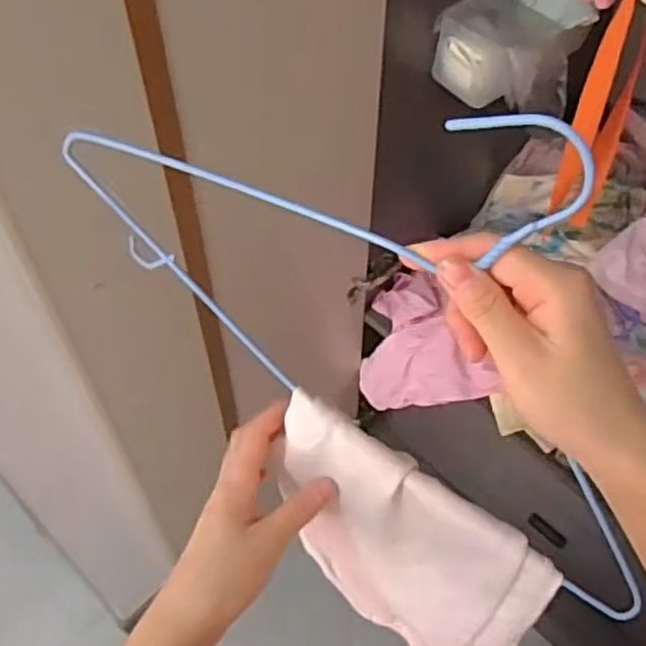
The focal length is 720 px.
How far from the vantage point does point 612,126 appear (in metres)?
0.777

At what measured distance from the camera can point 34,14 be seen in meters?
0.521

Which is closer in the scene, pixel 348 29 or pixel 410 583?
pixel 410 583

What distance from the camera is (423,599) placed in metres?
0.550

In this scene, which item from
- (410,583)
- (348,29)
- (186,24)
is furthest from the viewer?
(348,29)

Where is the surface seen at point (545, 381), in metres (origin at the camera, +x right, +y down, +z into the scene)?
(0.099, 0.026, 0.315)

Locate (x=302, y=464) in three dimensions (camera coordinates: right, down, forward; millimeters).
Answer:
(-12, 93, 485)

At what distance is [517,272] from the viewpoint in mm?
327

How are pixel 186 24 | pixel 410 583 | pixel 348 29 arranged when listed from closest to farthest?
pixel 410 583 → pixel 186 24 → pixel 348 29

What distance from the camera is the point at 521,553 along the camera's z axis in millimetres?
439

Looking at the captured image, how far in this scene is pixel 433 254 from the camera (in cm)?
34.4

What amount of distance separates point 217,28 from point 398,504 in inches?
16.57

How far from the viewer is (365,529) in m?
0.500

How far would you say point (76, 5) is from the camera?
0.531 m

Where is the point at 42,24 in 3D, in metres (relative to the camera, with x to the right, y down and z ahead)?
(-0.198, -0.213, 0.528)

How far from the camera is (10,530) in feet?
5.071

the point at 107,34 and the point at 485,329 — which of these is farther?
the point at 107,34

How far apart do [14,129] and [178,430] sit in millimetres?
437

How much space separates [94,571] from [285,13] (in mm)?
869

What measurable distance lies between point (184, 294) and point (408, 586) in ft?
1.238

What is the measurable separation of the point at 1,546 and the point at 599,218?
1310 mm

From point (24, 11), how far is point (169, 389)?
44.7 centimetres
